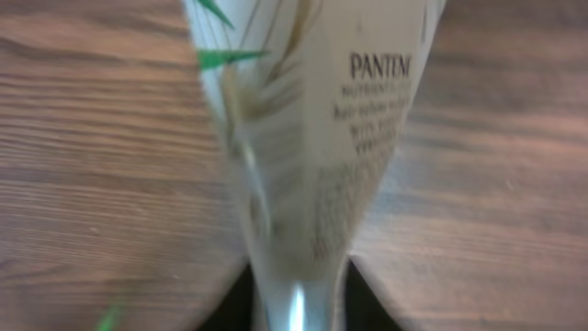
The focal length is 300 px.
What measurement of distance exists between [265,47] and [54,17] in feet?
0.25

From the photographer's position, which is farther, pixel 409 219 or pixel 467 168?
pixel 409 219

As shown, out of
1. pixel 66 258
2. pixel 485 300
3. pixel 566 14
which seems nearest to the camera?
pixel 566 14

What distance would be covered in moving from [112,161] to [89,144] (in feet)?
0.04

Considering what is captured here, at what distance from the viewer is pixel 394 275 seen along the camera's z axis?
0.16 m

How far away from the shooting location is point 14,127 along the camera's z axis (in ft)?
0.44

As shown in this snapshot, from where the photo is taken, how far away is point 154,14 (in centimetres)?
9.5

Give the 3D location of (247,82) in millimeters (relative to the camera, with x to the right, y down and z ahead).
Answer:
(-15, -27, 96)

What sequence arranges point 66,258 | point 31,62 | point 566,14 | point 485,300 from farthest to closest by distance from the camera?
point 66,258
point 485,300
point 31,62
point 566,14

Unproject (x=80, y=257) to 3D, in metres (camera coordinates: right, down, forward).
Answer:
(-0.149, 0.063, 0.204)

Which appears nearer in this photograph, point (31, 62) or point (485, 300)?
point (31, 62)

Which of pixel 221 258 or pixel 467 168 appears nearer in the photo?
pixel 467 168

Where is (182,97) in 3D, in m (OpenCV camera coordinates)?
(-0.043, -0.026, 0.113)

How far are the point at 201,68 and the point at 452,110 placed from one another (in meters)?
0.09

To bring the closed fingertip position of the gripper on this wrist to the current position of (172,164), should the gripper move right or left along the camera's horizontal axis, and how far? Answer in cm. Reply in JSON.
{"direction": "left", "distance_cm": 5.5}

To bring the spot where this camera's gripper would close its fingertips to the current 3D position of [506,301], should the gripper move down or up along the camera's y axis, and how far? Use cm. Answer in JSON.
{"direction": "down", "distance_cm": 4.1}

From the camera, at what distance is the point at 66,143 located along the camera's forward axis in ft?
0.45

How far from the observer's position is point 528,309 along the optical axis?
167 mm

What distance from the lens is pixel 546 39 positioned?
0.08m

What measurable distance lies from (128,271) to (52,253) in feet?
0.18

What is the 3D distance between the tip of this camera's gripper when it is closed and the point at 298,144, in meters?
0.04

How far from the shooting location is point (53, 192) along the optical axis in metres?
0.16

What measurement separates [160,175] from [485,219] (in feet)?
0.49

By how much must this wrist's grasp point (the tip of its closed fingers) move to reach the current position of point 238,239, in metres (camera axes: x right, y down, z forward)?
(-0.030, 0.006, 0.069)

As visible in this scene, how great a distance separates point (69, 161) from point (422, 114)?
160mm

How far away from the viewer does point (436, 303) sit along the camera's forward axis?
0.18 meters

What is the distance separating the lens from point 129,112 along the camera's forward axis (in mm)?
121
